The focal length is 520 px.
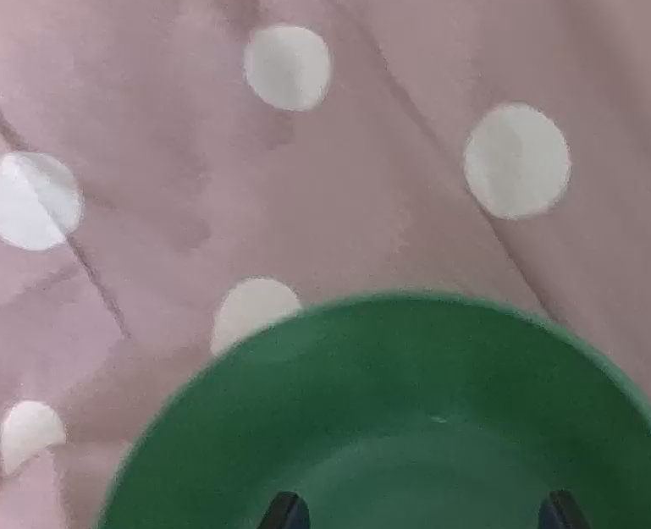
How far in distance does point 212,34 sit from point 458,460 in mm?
303

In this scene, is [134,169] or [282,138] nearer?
[134,169]

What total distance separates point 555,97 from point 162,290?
0.931ft

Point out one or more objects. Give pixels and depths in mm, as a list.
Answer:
- green bowl (397, 337): 205 mm

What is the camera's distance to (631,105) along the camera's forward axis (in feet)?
0.83

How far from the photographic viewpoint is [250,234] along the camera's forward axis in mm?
364

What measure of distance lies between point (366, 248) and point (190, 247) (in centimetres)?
12.4

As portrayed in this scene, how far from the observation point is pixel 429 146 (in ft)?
1.07

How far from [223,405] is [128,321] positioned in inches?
6.92

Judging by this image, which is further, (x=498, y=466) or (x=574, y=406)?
(x=498, y=466)

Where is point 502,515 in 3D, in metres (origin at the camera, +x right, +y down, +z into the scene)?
(0.069, 0.100, 0.183)

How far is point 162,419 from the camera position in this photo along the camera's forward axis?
0.20 meters

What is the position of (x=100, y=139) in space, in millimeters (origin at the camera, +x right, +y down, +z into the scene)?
(-149, -86, 315)

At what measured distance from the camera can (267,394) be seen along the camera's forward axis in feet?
0.71

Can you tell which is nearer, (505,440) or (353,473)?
(505,440)

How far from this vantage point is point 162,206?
34.8 cm

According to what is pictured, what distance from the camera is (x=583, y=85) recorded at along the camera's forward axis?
0.27 m

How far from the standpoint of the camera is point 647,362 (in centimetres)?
22.4
